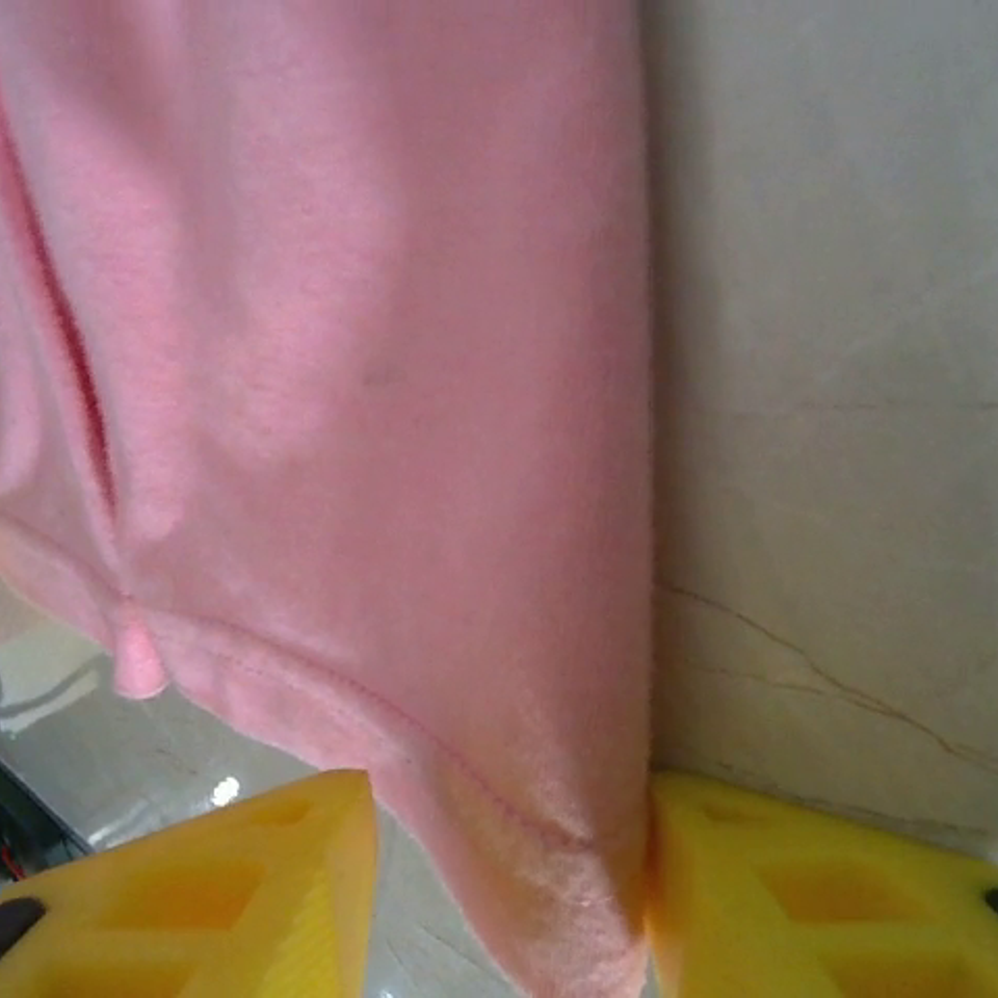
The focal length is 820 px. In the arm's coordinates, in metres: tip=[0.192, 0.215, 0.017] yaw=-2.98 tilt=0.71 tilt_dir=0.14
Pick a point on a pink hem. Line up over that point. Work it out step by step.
Pink hem: at (319, 707)
Where the gripper would land: (504, 809)
Error right in the image ≈ -0.034 m
Error up in the image ≈ -0.004 m
Image right, in the arm's axes = (cos(yaw), sin(yaw)) = (cos(-2.98), sin(-2.98)) = (-0.987, -0.161)
Image up, in the arm's axes = (-sin(yaw), cos(yaw)) = (0.161, -0.987)
Move = error right × image right + error up × image up = -0.034 × (-0.987, -0.161) + (-0.004) × (0.161, -0.987) = (0.033, 0.009) m
Goal = tip + move = (0.192, 0.215) + (0.033, 0.009) = (0.225, 0.224) m
Distance to move = √(0.033² + 0.009²) = 0.034 m
Already lined up (within 0.02 m)? 0.034 ≥ 0.02, so no
